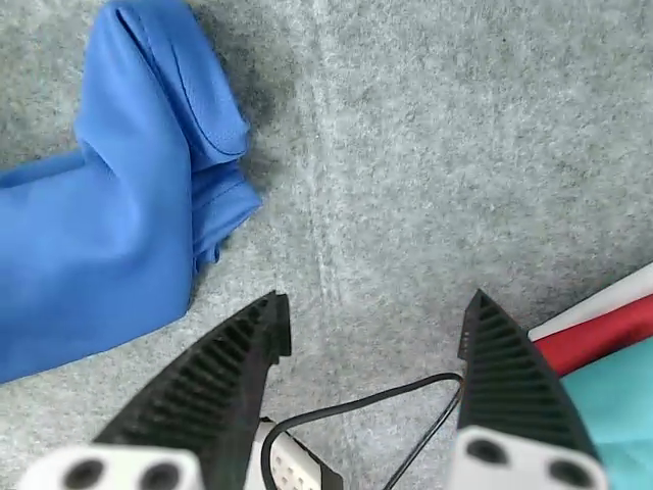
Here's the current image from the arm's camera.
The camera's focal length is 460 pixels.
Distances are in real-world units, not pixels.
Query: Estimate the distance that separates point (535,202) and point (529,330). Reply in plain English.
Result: The 3D distance between point (535,202) and point (529,330) comes to 7.1 cm.
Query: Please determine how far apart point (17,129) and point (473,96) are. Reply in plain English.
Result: The distance from point (17,129) to point (473,96) is 20.3 cm.
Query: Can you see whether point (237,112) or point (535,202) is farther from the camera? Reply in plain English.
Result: Of point (237,112) and point (535,202), the camera is farther from point (535,202).
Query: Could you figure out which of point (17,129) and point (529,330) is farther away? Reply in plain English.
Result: Comparing how far point (17,129) and point (529,330) are from the camera, the farther is point (529,330).
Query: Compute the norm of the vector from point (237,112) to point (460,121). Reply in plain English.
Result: Measured point to point, point (237,112) and point (460,121) are 9.5 cm apart.
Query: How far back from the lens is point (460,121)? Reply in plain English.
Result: Along the camera's viewing axis, point (460,121) is 20.1 cm out.
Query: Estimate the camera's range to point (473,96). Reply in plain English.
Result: In camera coordinates, point (473,96) has a depth of 19.7 cm.
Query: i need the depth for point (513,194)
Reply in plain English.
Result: The camera is separated from point (513,194) by 21.4 cm.
